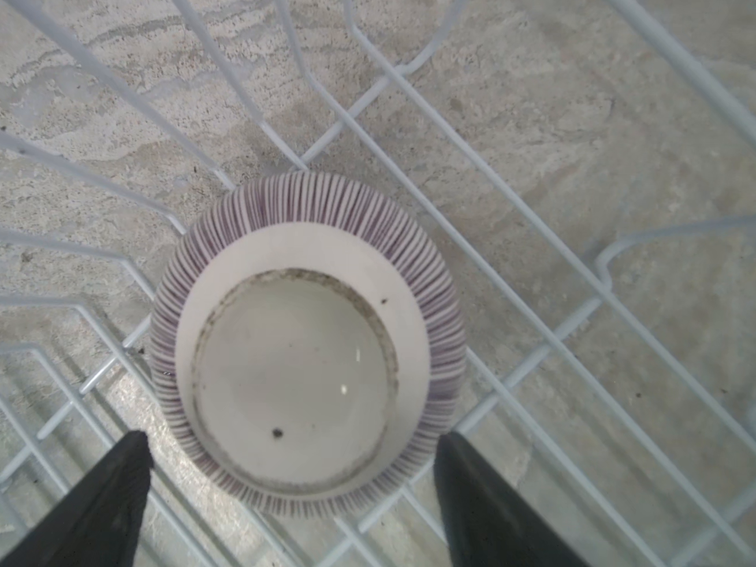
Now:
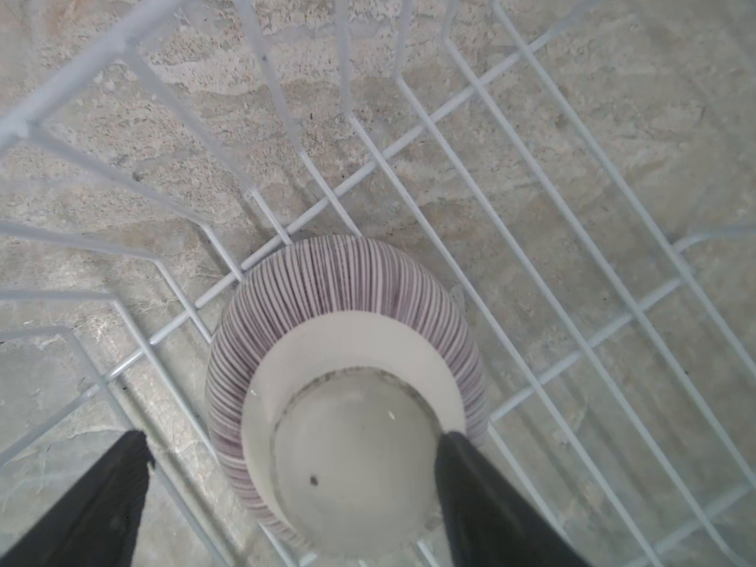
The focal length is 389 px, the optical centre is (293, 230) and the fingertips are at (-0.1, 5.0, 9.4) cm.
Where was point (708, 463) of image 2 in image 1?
[678, 498]
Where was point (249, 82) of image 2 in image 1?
[128, 144]
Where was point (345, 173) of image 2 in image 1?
[236, 224]
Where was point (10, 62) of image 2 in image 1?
out of view
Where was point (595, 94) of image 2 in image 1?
[492, 103]
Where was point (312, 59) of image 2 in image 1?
[189, 110]
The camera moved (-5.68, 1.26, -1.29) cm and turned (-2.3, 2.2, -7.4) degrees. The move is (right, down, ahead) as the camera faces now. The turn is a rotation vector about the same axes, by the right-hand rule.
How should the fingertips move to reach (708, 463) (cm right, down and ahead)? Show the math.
Same point in image 1: (678, 498)
Lens distortion: small
Without the rotation = (678, 498) rotated by (2.3, -2.2, 7.4) degrees = (606, 510)
Parallax in x = 606 - 708 = -102 px
Pixels from centre = 606 - 293 = 313 px
Depth = (focal length * move right - pixels from centre * move ahead) / parallax = (389 * (-5.68) - 313 * (-1.29)) / (-102) = (-2209.52 - (-403.77)) / (-102) = -1805.75 / (-102) = 17.7 cm
Right of the camera ~ 19.0 cm
Down from the camera ~ 9.9 cm
Offset = (right, down, depth) - fingertips = (19.0, 9.9, 17.7) - (-0.1, 5.0, 9.4) = (19.1, 4.9, 8.3) cm
Would the fingertips close on that exact spot? no
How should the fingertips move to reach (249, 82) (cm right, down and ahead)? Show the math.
Same point in image 1: (128, 144)
Lens distortion: small
Without the rotation = (128, 144) rotated by (2.3, -2.2, 7.4) degrees = (122, 104)
Parallax in x = 122 - 249 = -127 px
Pixels from centre = 122 - 293 = -171 px
Depth = (focal length * move right - pixels from centre * move ahead) / parallax = (389 * (-5.68) - (-171) * (-1.29)) / (-127) = (-2209.52 - 220.59) / (-127) = -2430.11 / (-127) = 19.1 cm
Right of the camera ~ -2.2 cm
Down from the camera ~ -6.8 cm
Offset = (right, down, depth) - fingertips = (-2.2, -6.8, 19.1) - (-0.1, 5.0, 9.4) = (-2.1, -11.8, 9.7) cm
Would the fingertips close on that exact spot? no
